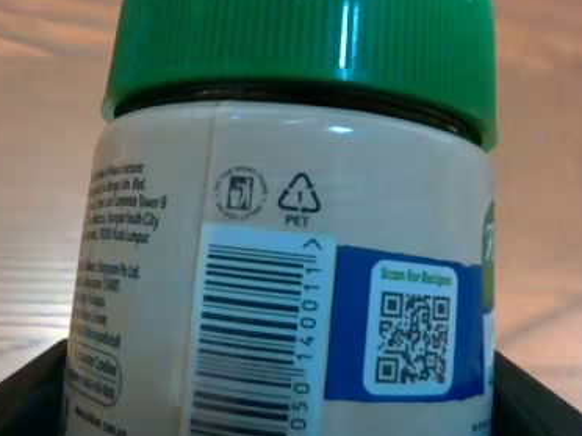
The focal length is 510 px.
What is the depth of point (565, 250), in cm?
39.8
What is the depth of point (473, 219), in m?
0.066
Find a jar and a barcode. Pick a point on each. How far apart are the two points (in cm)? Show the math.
Jar: at (282, 327), depth ≈ 5.6 cm
Barcode: at (262, 297), depth ≈ 5.6 cm
Difference in the image plane ≈ 0.4 cm
Depth difference = 5.6 - 5.6 = 0.0 cm
Distance = √(difference in the image plane² + depth difference²) = √(0.4² + 0.0²) = 0.4 cm
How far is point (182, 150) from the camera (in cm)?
6.1
